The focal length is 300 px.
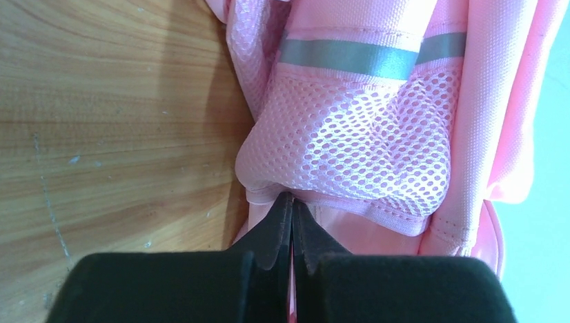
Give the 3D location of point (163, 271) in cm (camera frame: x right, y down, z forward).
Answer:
(-1.4, 1.2, 3.3)

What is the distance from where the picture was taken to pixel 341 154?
112 mm

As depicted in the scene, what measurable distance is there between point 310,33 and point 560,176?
0.672 meters

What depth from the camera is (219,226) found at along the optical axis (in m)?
0.182

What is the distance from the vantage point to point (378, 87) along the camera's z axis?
0.107 metres

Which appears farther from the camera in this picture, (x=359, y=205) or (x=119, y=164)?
(x=359, y=205)

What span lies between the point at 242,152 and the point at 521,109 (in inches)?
4.82

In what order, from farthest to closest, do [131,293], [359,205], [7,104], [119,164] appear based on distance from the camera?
[359,205] > [119,164] > [7,104] > [131,293]

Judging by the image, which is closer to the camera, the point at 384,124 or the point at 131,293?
the point at 131,293

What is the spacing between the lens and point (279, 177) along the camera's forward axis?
0.118 meters

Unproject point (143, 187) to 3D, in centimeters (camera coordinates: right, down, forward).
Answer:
(-5.6, 1.0, 11.9)

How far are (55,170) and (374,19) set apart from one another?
110mm

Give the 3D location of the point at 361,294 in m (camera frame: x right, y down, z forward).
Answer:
(0.008, 0.014, 0.031)

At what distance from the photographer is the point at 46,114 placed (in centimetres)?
8.1

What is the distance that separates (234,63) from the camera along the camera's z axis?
0.129 meters

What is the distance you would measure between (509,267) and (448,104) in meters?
0.659

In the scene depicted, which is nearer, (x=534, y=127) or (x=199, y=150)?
(x=199, y=150)

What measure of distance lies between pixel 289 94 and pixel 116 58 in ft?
0.195

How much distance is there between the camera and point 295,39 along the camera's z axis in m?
0.116

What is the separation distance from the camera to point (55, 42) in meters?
0.077

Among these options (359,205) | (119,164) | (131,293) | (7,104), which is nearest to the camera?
(131,293)

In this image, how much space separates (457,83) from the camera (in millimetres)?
119

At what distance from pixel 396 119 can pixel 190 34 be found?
0.280ft
